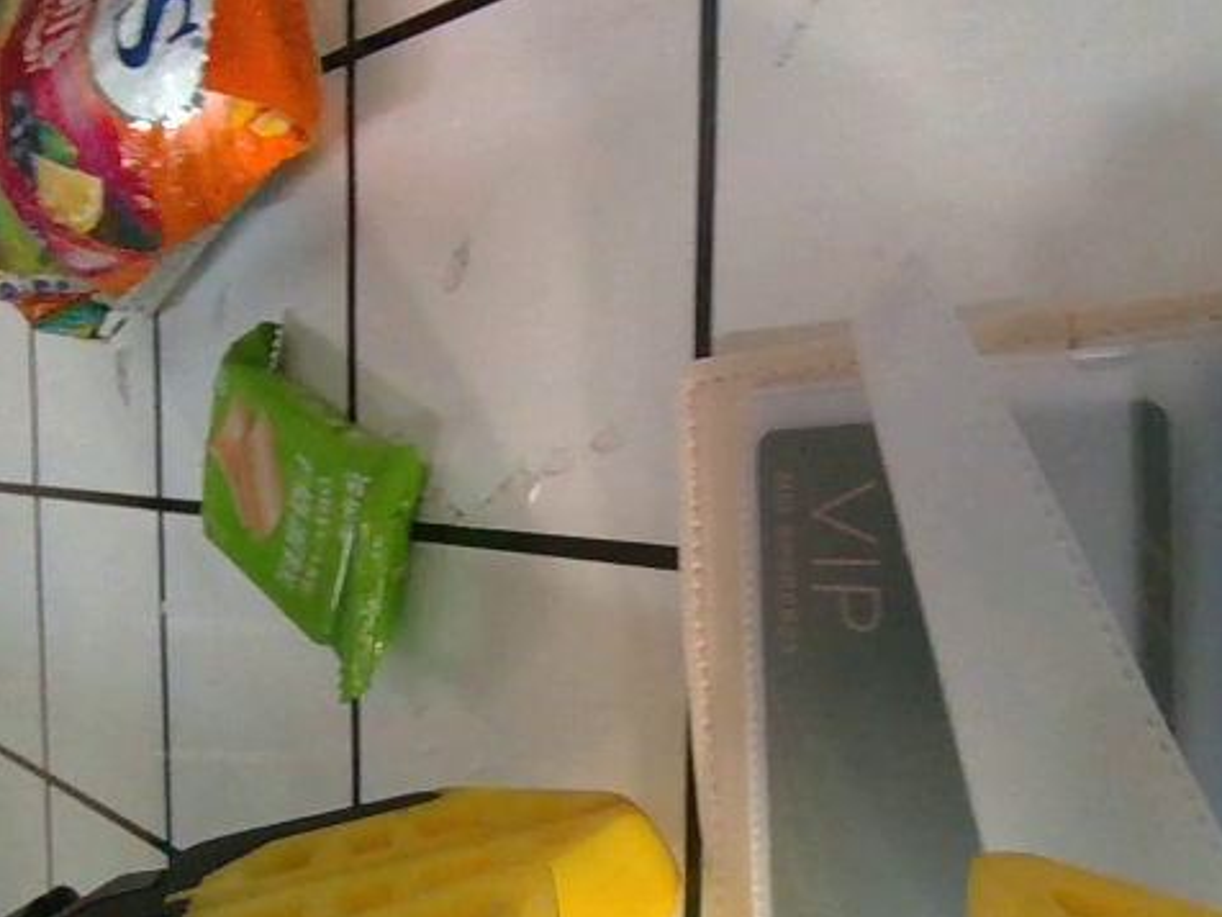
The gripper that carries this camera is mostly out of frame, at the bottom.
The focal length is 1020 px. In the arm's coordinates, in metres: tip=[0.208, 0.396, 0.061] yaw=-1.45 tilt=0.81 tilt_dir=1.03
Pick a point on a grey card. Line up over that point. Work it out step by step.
Grey card: at (879, 789)
Where the gripper would land: (965, 818)
Offset right in the image ≈ -0.013 m
Offset up in the image ≈ 0.002 m
Image right, in the arm's axes = (cos(yaw), sin(yaw)) = (cos(-1.45), sin(-1.45)) = (0.121, -0.993)
Image up, in the arm's axes = (-sin(yaw), cos(yaw)) = (0.993, 0.121)
Move = offset right × image right + offset up × image up = -0.013 × (0.121, -0.993) + 0.002 × (0.993, 0.121) = (0.000, 0.013) m
New position = tip + move = (0.208, 0.396) + (0.000, 0.013) = (0.208, 0.409) m
Distance to move = √(0.000² + 0.013²) = 0.013 m
Lined up already (within 0.02 m)? 0.013 < 0.02, so yes
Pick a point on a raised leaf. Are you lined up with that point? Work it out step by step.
Raised leaf: at (1020, 658)
Where the gripper would land: (965, 818)
Offset right in the image ≈ 0.008 m
Offset up in the image ≈ 0.020 m
Image right, in the arm's axes = (cos(yaw), sin(yaw)) = (cos(-1.45), sin(-1.45)) = (0.121, -0.993)
Image up, in the arm's axes = (-sin(yaw), cos(yaw)) = (0.993, 0.121)
Move = offset right × image right + offset up × image up = 0.008 × (0.121, -0.993) + 0.020 × (0.993, 0.121) = (0.021, -0.006) m
New position = tip + move = (0.208, 0.396) + (0.021, -0.006) = (0.229, 0.390) m
Distance to move = √(0.021² + (-0.006)²) = 0.022 m
Lined up (within 0.02 m)? 0.022 ≥ 0.02, so no
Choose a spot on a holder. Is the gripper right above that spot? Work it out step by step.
Holder: at (717, 687)
Where the gripper would land: (965, 818)
Offset right in the image ≈ -0.043 m
Offset up in the image ≈ 0.012 m
Image right, in the arm's axes = (cos(yaw), sin(yaw)) = (cos(-1.45), sin(-1.45)) = (0.121, -0.993)
Image up, in the arm's axes = (-sin(yaw), cos(yaw)) = (0.993, 0.121)
Move = offset right × image right + offset up × image up = -0.043 × (0.121, -0.993) + 0.012 × (0.993, 0.121) = (0.007, 0.044) m
New position = tip + move = (0.208, 0.396) + (0.007, 0.044) = (0.215, 0.440) m
Distance to move = √(0.007² + 0.044²) = 0.045 m
Lined up (within 0.02 m)? 0.045 ≥ 0.02, so no
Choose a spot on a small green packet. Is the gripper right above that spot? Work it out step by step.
Small green packet: at (314, 504)
Where the gripper would land: (965, 818)
Offset right in the image ≈ -0.135 m
Offset up in the image ≈ 0.044 m
Image right, in the arm's axes = (cos(yaw), sin(yaw)) = (cos(-1.45), sin(-1.45)) = (0.121, -0.993)
Image up, in the arm's axes = (-sin(yaw), cos(yaw)) = (0.993, 0.121)
Move = offset right × image right + offset up × image up = -0.135 × (0.121, -0.993) + 0.044 × (0.993, 0.121) = (0.027, 0.139) m
New position = tip + move = (0.208, 0.396) + (0.027, 0.139) = (0.235, 0.535) m
Distance to move = √(0.027² + 0.139²) = 0.142 m
Lined up (within 0.02 m)? 0.142 ≥ 0.02, so no
